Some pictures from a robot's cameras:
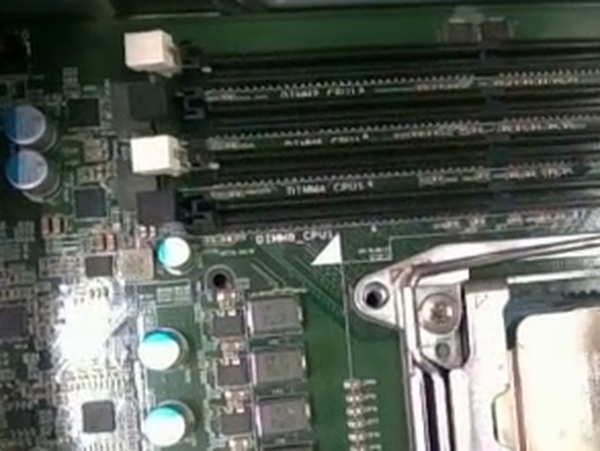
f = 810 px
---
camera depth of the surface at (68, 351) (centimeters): 17.4
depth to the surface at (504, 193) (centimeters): 17.7
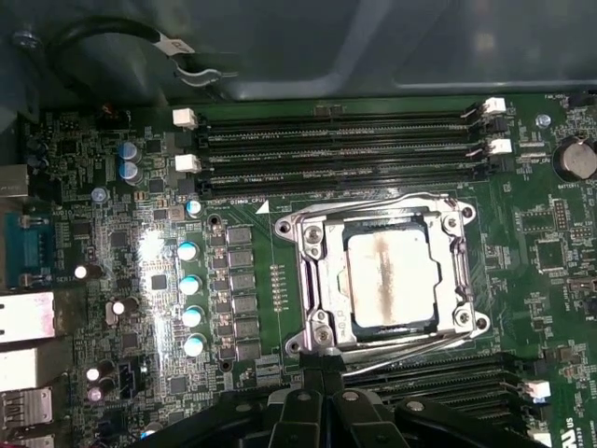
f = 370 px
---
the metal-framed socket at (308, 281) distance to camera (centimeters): 17.4
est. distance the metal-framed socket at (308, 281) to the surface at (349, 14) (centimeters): 11.1
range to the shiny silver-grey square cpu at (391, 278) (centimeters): 17.5
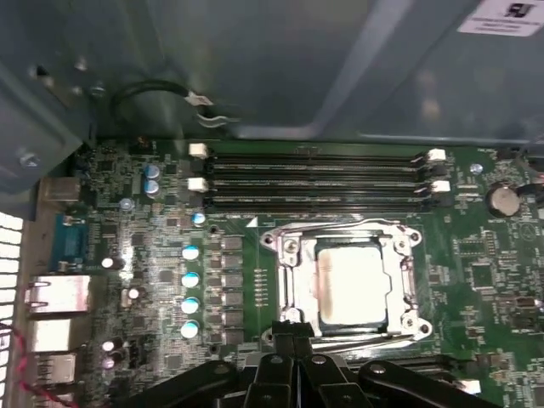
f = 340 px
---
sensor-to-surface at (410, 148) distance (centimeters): 22.9
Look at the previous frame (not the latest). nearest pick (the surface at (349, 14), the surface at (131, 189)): surface at (349, 14)
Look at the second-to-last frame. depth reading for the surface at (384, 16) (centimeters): 13.1
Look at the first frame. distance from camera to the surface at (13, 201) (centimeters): 17.9
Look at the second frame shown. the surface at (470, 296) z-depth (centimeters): 18.2
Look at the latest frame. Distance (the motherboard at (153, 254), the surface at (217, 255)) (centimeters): 3.7
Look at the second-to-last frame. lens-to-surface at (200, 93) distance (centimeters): 17.3
